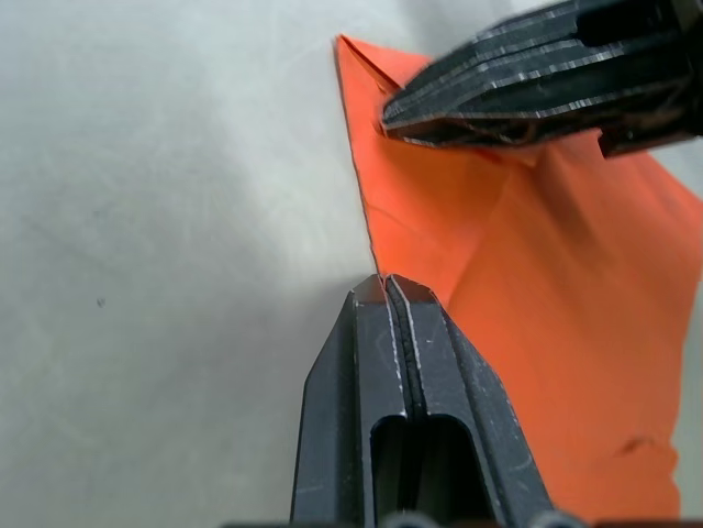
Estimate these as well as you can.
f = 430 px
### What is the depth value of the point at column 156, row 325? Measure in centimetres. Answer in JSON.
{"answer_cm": 8}

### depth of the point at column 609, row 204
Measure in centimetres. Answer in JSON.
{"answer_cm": 17}

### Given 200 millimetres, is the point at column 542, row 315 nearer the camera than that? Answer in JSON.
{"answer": true}

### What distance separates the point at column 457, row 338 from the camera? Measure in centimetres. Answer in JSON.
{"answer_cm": 7}

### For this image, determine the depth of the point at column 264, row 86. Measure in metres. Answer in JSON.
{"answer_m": 0.11}

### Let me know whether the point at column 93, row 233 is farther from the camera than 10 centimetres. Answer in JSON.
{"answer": false}

